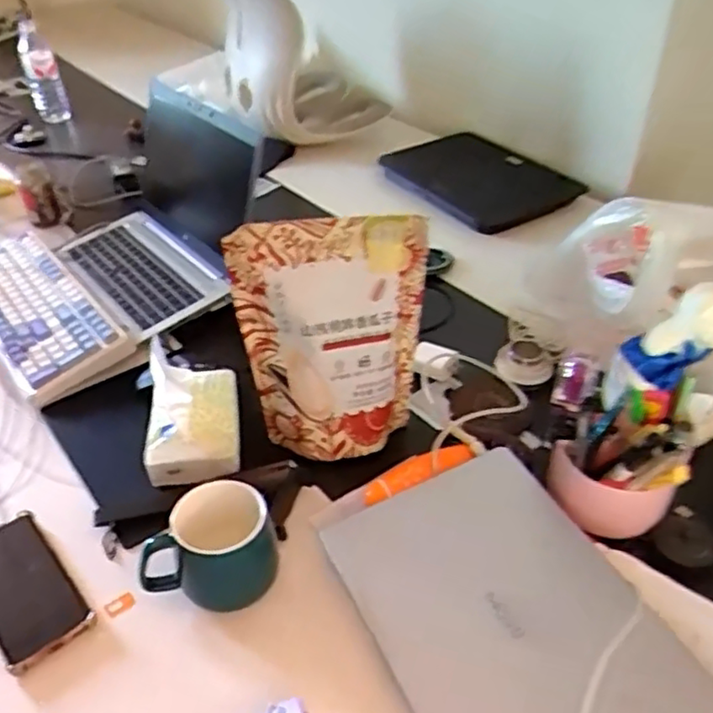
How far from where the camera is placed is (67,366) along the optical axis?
0.87m

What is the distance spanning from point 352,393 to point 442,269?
42.2 cm

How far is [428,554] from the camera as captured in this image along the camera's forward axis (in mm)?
636

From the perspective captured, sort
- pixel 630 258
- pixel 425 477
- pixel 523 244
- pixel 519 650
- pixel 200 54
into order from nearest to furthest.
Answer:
1. pixel 519 650
2. pixel 425 477
3. pixel 630 258
4. pixel 523 244
5. pixel 200 54

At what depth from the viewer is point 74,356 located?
87.8 cm

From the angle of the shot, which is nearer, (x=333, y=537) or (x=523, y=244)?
(x=333, y=537)

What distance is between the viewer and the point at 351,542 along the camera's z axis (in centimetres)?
65.1

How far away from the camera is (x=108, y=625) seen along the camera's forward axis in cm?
61.6

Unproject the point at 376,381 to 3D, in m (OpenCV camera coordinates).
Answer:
(0.021, 0.027, 0.732)

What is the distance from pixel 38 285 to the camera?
3.304ft

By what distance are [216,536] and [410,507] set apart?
0.19 meters

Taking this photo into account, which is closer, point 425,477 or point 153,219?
point 425,477

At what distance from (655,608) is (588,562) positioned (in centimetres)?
6.6

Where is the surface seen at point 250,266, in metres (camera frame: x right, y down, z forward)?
(-0.103, -0.088, 0.662)

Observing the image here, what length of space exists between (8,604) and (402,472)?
0.40m

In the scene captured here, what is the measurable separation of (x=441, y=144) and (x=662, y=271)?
816 millimetres

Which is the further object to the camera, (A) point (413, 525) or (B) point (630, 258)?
(B) point (630, 258)

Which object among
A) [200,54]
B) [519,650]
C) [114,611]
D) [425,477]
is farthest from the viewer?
[200,54]

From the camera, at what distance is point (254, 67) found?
1462 mm

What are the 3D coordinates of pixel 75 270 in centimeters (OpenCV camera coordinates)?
(-44.4, -13.6, 106.9)

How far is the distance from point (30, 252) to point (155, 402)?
0.49 metres

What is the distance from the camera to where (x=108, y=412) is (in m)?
0.84

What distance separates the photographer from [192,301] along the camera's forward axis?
0.98 metres
